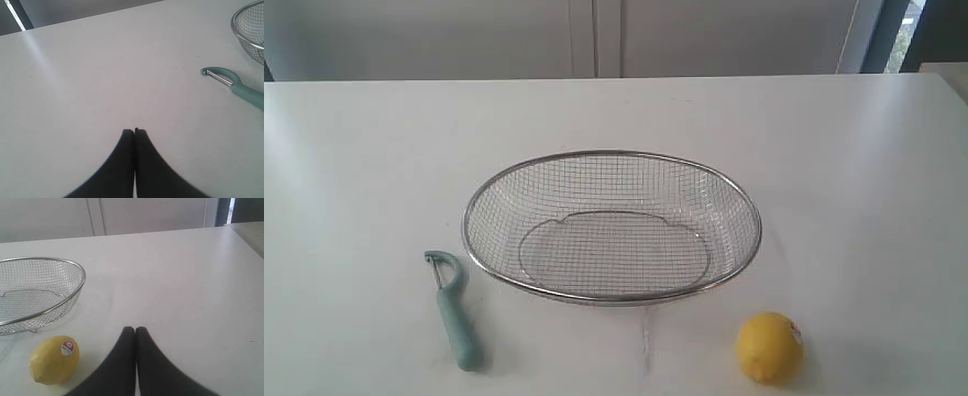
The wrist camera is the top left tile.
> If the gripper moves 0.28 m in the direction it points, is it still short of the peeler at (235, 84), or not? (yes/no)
No
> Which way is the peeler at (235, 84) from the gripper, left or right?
Right
